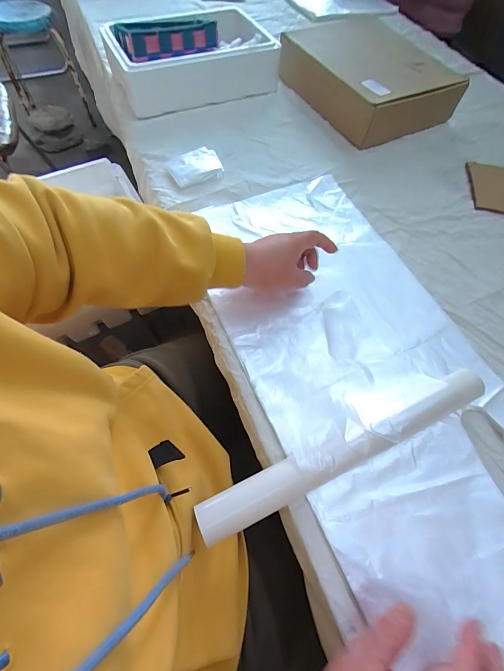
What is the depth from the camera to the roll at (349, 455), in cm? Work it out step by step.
Edge pixels: (197, 527), (472, 371)
True size across the view ≈ 34.6 cm
Size in the image = √((472 - 197)² + (527 - 371)²) = 316 px
Focal length ≈ 320 px
Depth = focal length × true size / size in the image = 320 × 34.6 / 316 = 35.0 cm
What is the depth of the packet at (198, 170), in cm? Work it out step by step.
Edge pixels: (171, 177), (218, 158)
True size across the view ≈ 9.4 cm
Size in the image = √((218 - 171)² + (177 - 158)²) = 51 px
Depth = focal length × true size / size in the image = 320 × 9.4 / 51 = 59.0 cm
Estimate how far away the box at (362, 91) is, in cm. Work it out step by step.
Edge pixels: (285, 32), (429, 128)
True size across the view ≈ 35.8 cm
Size in the image = √((429 - 285)² + (128 - 32)²) = 173 px
Depth = focal length × true size / size in the image = 320 × 35.8 / 173 = 66.2 cm
